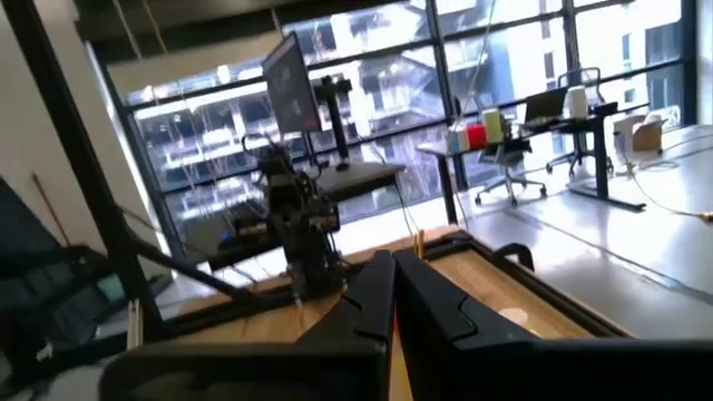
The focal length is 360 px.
camera depth of the spot at pixel 576,79: 407 cm
camera-to-spot at pixel 363,225 distance: 376 cm
estimated depth of the spot at pixel 477,91: 393 cm
Distance (the spot at pixel 477,91, the spot at pixel 576,79): 120 cm
